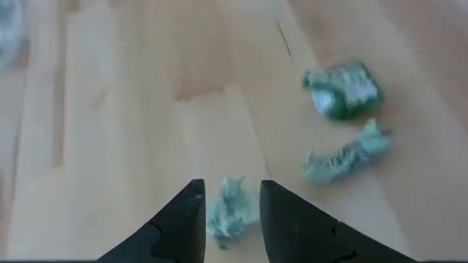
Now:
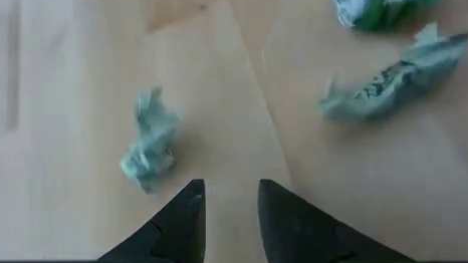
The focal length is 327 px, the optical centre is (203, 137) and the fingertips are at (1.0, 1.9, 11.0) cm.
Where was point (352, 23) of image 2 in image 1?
[324, 113]
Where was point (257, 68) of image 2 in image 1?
[259, 137]
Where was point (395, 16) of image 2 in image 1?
[351, 112]
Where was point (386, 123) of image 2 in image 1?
[343, 186]
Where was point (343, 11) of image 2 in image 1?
[319, 105]
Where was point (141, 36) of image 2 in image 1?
[170, 102]
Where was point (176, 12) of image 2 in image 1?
[198, 89]
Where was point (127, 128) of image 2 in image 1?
[158, 175]
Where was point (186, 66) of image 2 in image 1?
[206, 131]
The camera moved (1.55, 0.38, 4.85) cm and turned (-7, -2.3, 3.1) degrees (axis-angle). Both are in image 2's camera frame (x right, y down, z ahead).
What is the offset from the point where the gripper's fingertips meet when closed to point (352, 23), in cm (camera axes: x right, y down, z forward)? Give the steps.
Match in image 1: (324, 113)
Lens distortion: small
Without the rotation = (324, 113) rotated by (7, 2.3, -3.1) degrees = (339, 64)
Disparity in y = 64 - 23 = 41 px
Pixels from centre = 64 - 137 = -73 px
Depth = (focal length × move down - pixels from centre × move ahead) / disparity = (327 × 0.38 - (-73) × 4.85) / 41 = (124.26 - (-354.05)) / 41 = 478.31 / 41 = 11.7 cm
Right of the camera = (x - centre x) × depth / focal length = (352 - 203) × 11.7 / 327 = 5.3 cm
Down from the camera = (y - centre y) × depth / focal length = (23 - 137) × 11.7 / 327 = -4.1 cm
From the fingertips = (right, down, depth) - fingertips = (5.3, -4.1, 11.7) - (1.0, 1.9, 11.0) = (4.3, -6.0, 0.7) cm
Between the fingers? no
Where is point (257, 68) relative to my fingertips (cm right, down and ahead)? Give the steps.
Match in image 1: (259, 137)
Lens distortion: small
Without the rotation = (259, 137) rotated by (7, 2.3, -3.1) degrees = (272, 93)
Disparity in y = 93 - 68 = 25 px
Pixels from centre = 93 - 137 = -44 px
Depth = (focal length × move down - pixels from centre × move ahead) / disparity = (327 × 0.38 - (-44) × 4.85) / 25 = (124.26 - (-213.4)) / 25 = 337.66 / 25 = 13.5 cm
Right of the camera = (x - centre x) × depth / focal length = (257 - 203) × 13.5 / 327 = 2.2 cm
Down from the camera = (y - centre y) × depth / focal length = (68 - 137) × 13.5 / 327 = -2.8 cm
From the fingertips = (right, down, depth) - fingertips = (2.2, -2.8, 13.5) - (1.0, 1.9, 11.0) = (1.2, -4.7, 2.5) cm
Between the fingers? no
